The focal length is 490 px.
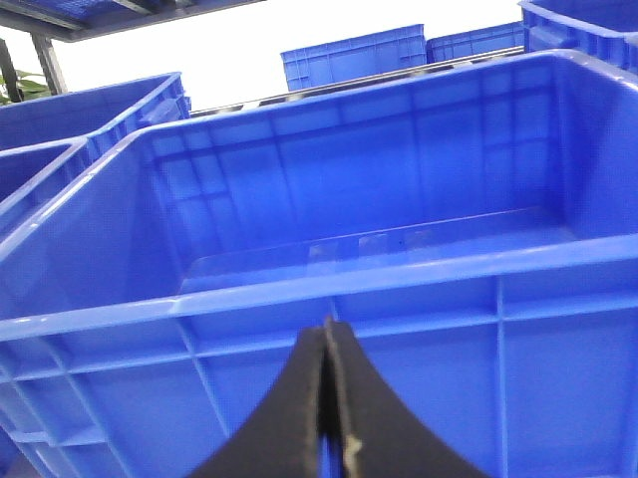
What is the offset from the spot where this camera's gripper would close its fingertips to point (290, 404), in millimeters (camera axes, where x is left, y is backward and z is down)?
(7, 37, -3)

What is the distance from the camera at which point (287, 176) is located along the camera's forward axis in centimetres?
51.7

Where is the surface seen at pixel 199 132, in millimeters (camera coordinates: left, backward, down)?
(118, -499, -96)

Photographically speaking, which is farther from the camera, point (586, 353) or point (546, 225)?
point (546, 225)

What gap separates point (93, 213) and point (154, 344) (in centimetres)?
20.9

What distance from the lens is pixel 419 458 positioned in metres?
0.06

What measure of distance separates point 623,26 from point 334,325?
842 millimetres

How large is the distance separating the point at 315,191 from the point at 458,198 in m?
0.15

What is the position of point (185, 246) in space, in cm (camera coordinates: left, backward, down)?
(14.6, -55.1, 2.1)

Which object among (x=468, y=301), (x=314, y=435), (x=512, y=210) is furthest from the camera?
(x=512, y=210)

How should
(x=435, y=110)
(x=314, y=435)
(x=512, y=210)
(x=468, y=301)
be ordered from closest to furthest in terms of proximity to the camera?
(x=314, y=435), (x=468, y=301), (x=435, y=110), (x=512, y=210)

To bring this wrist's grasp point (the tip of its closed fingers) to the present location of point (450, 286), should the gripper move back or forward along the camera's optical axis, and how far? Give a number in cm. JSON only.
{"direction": "forward", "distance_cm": 8.8}

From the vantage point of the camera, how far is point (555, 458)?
25.6 cm

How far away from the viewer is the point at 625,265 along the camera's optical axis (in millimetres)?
196

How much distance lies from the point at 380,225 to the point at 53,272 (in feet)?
1.06

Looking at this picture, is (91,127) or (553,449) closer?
(553,449)

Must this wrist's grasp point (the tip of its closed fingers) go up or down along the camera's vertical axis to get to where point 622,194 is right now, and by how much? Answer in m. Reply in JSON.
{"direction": "up", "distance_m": 0.056}

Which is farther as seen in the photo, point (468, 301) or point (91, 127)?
point (91, 127)

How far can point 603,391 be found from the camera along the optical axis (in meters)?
0.23

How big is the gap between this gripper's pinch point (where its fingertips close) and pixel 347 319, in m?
0.10

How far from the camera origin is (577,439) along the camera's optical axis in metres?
0.25

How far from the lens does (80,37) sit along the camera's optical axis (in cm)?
210.1

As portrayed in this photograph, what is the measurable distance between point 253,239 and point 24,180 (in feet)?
0.84

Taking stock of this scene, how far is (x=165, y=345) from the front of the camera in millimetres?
227

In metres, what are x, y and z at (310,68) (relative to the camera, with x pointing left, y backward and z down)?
(0.016, -1.484, -0.481)

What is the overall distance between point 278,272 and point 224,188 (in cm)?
10.7

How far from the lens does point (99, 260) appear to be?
39.2cm
